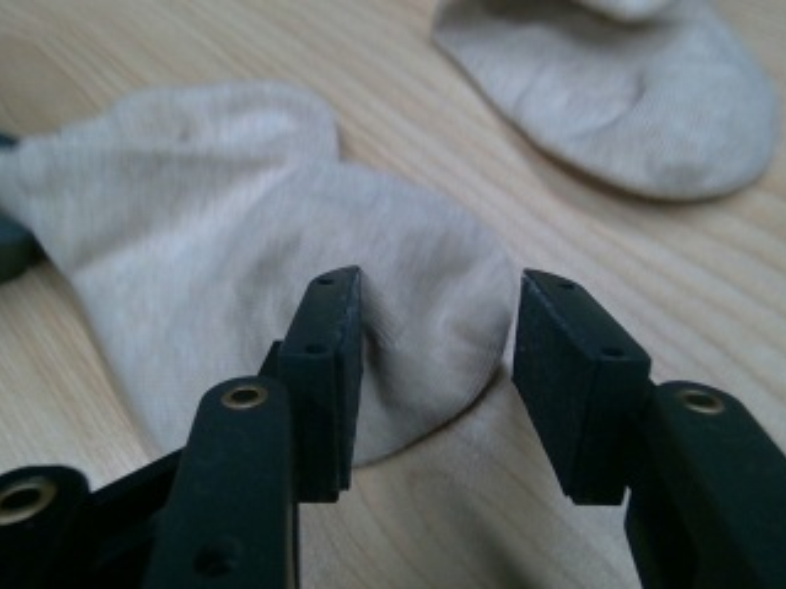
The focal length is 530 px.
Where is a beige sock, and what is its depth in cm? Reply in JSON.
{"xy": [642, 99], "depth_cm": 13.1}
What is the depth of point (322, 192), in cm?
11.6
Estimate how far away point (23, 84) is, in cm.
17.5
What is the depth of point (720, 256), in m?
0.124
